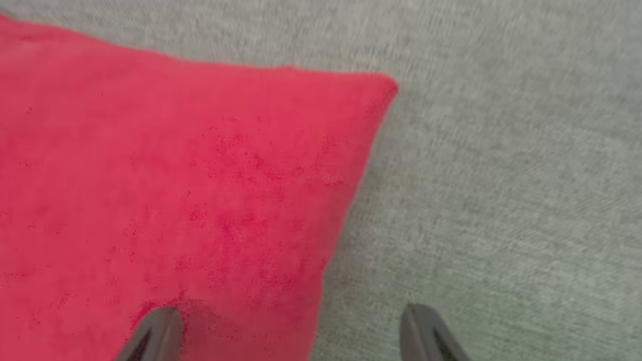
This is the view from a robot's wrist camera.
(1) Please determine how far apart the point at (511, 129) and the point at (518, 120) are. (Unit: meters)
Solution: 0.003
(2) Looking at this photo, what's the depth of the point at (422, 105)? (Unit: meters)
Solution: 0.154
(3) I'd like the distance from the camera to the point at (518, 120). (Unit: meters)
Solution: 0.150
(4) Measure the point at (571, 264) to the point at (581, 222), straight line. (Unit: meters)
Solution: 0.011
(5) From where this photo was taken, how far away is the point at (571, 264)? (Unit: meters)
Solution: 0.137
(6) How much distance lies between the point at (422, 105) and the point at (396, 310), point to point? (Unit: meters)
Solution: 0.057
